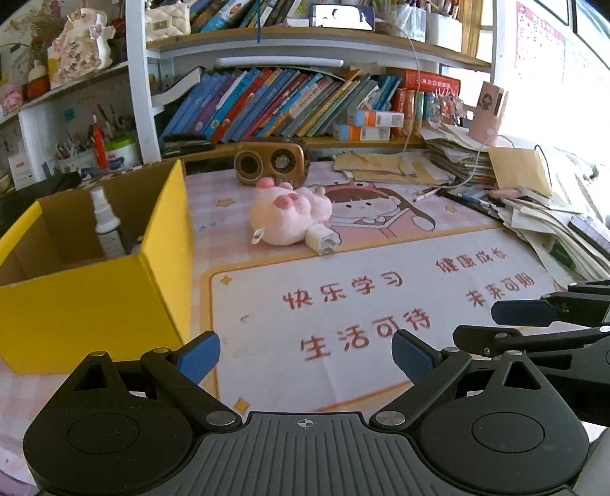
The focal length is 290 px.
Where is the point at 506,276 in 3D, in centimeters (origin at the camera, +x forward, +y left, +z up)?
(32.1, -27.2, -3.5)

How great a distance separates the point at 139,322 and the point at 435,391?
20.2 cm

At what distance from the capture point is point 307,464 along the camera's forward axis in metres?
0.044

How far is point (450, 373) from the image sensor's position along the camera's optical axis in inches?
2.94

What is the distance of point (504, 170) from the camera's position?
0.525 metres

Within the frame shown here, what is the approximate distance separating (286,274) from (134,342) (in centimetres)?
18.3

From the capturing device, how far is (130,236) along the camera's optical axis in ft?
1.164

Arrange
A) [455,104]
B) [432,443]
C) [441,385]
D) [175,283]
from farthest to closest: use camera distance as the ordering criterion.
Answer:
[455,104]
[175,283]
[441,385]
[432,443]

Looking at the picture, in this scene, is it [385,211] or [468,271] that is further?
[385,211]

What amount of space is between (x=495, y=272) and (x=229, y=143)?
64.2cm

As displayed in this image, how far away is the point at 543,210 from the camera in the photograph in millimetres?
396

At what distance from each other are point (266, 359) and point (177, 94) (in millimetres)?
606

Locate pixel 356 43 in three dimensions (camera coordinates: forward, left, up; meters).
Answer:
(0.625, -0.134, 0.549)

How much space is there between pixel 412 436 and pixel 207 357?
0.302ft

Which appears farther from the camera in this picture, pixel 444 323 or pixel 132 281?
pixel 444 323

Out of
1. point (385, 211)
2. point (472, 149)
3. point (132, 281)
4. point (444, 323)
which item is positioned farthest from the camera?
point (472, 149)

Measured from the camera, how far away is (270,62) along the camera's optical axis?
1.891 feet

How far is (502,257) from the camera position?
0.356 m

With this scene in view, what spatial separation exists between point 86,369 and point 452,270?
37.1 centimetres

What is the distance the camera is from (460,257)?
35.7 cm

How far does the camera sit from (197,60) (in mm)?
676

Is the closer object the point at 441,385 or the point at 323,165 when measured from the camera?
the point at 441,385

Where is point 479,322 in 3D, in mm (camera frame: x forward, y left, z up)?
(262, -187, -77)
